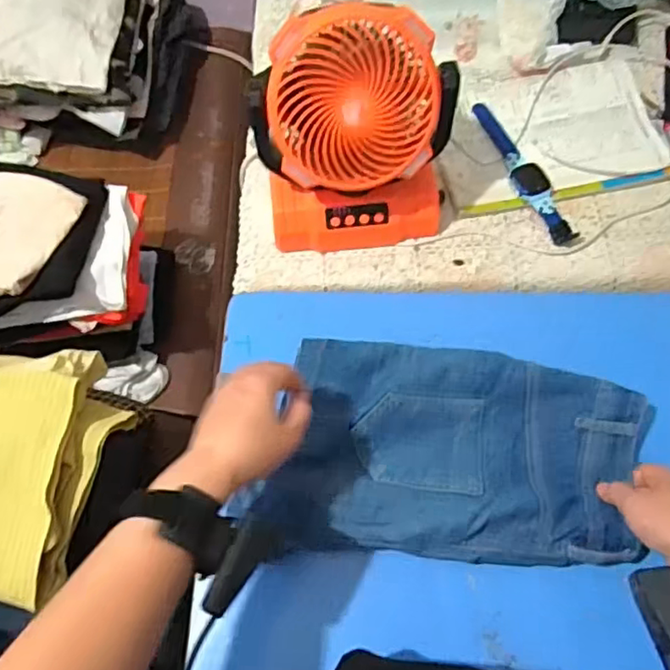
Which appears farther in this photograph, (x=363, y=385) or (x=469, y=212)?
(x=469, y=212)

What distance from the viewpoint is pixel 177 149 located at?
4.070ft

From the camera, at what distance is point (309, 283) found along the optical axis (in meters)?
0.698

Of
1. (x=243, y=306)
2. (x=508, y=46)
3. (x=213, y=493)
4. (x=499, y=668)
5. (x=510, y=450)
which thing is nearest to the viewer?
(x=213, y=493)

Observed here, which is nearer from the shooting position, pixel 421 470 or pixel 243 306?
pixel 421 470

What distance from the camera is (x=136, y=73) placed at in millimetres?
1088

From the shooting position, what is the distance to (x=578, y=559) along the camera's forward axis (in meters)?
0.501

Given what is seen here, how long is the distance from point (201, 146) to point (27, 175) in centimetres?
46.9

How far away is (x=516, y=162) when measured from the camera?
739 mm

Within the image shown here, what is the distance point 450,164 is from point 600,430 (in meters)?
0.362

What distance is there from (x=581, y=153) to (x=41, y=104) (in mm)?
906

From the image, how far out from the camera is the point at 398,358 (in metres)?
0.593

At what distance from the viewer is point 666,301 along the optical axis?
67.4cm

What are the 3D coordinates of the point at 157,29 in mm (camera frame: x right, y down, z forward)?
(-342, -587, 1175)

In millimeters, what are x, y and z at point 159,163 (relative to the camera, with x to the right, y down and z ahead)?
(-356, -347, 1229)

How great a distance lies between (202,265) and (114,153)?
1.126 ft

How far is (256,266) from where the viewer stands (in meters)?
0.706

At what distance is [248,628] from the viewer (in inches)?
20.45

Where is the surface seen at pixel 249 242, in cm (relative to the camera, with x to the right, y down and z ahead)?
(-10.3, -11.0, 72.5)

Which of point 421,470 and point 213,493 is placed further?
point 421,470

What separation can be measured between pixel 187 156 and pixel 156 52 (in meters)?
0.198

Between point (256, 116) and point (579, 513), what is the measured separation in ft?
1.499

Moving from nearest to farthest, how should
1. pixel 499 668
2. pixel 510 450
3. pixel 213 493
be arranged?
pixel 213 493 < pixel 499 668 < pixel 510 450
